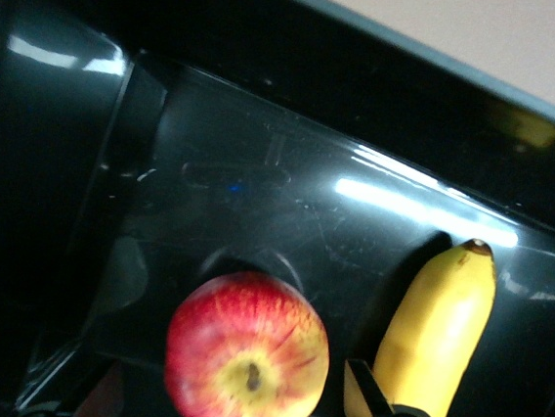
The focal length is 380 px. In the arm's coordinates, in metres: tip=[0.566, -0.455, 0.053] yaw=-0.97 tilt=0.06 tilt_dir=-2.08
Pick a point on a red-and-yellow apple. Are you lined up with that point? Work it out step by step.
Red-and-yellow apple: at (246, 356)
Spot straight below the gripper: (233, 381)
Gap right in the image ≈ 0.007 m
Gap up in the image ≈ 0.018 m
Image right, in the arm's axes = (cos(yaw), sin(yaw)) = (cos(-0.97), sin(-0.97)) = (0.565, -0.825)
Image up, in the arm's axes = (-sin(yaw), cos(yaw)) = (0.825, 0.565)
Move = gap right * image right + gap up * image up = 0.007 * (0.565, -0.825) + 0.018 * (0.825, 0.565) = (0.019, 0.004) m
Target = tip + move = (0.566, -0.455) + (0.019, 0.004) = (0.585, -0.451) m
Length of the move = sqrt(0.019^2 + 0.004^2) = 0.019 m
Lined up (within 0.02 m)? 0.019 < 0.02, so yes
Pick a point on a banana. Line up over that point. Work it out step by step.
Banana: at (435, 332)
Spot straight below the gripper: (233, 381)
Gap right in the image ≈ 0.099 m
Gap up in the image ≈ 0.011 m
Image right, in the arm's axes = (cos(yaw), sin(yaw)) = (cos(-0.97), sin(-0.97)) = (0.565, -0.825)
Image up, in the arm's axes = (-sin(yaw), cos(yaw)) = (0.825, 0.565)
Move = gap right * image right + gap up * image up = 0.099 * (0.565, -0.825) + 0.011 * (0.825, 0.565) = (0.065, -0.075) m
Target = tip + move = (0.566, -0.455) + (0.065, -0.075) = (0.631, -0.530) m
Length of the move = sqrt(0.065^2 + (-0.075)^2) = 0.099 m
Lined up already (within 0.02 m)? 0.099 >= 0.02, so no
